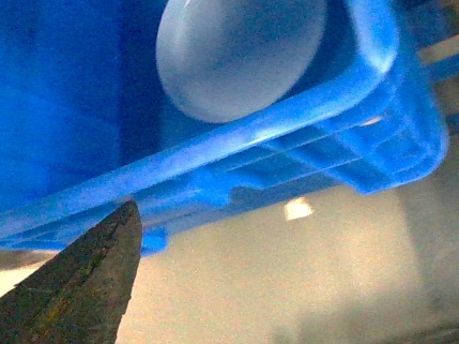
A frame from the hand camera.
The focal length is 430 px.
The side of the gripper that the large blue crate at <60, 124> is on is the left.
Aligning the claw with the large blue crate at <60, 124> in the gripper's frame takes 215 mm to the left and 130 mm down.
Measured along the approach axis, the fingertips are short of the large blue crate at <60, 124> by 261 mm.
